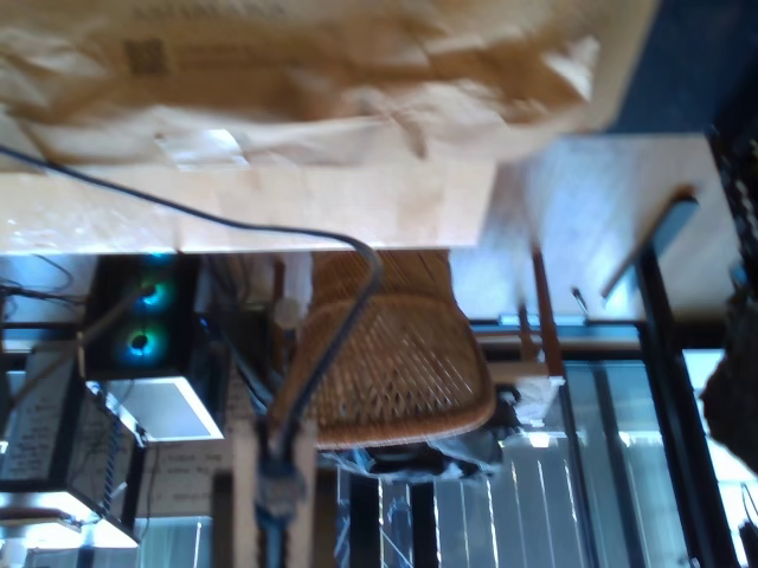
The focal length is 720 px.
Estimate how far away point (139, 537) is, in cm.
215.7
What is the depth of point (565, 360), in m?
2.767
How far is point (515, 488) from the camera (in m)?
2.722
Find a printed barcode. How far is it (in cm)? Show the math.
Position in the image: (146, 53)
Edges: (126, 58), (164, 56)
Apparent span = √((164 − 126)² + (58 − 56)²) = 38 px
Actual span ≈ 2.3 cm
Depth = focal length × actual span / apparent span = 720 × 2.3 / 38 = 43.6 cm
